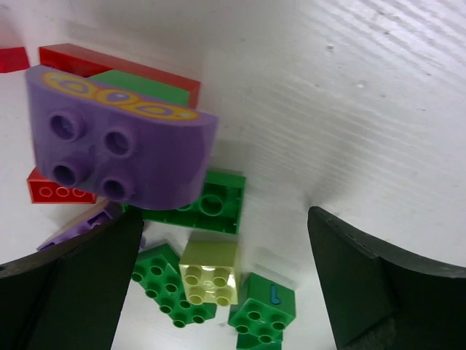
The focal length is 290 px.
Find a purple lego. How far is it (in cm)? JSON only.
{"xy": [112, 142], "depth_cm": 8.2}
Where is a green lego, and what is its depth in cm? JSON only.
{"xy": [156, 271], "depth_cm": 17.7}
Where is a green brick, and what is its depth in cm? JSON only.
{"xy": [173, 95], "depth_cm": 10.7}
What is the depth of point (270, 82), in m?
0.12
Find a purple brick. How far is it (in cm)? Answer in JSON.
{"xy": [103, 211], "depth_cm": 15.3}
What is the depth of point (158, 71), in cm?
12.5
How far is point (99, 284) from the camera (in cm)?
10.3
